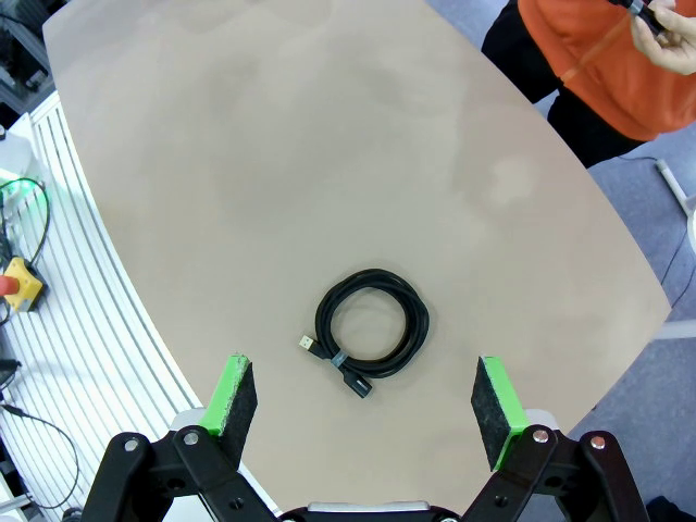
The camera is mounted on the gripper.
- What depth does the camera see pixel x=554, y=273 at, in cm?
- About 46.0 cm.
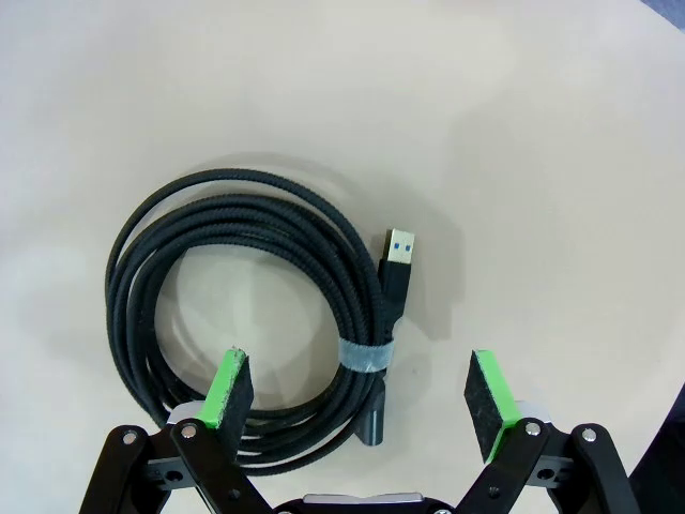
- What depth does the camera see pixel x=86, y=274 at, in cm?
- About 16.5 cm.
